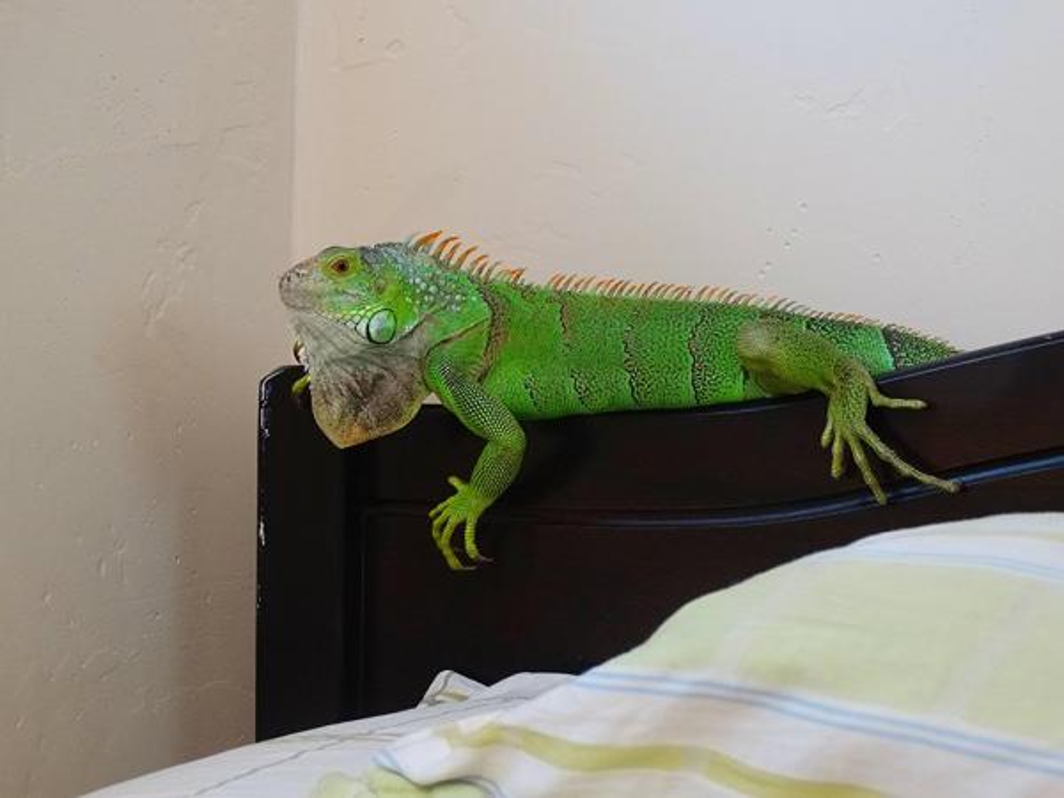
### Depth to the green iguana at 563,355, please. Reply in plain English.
About 960 mm.

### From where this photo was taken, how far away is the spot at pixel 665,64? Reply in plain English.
Depth: 1105 mm.

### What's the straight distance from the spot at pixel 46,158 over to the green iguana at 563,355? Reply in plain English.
Roughly 346 mm.

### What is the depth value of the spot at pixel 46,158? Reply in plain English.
The spot at pixel 46,158 sits about 1076 mm away.

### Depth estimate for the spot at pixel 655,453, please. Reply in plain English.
It's roughly 940 mm from the lens.

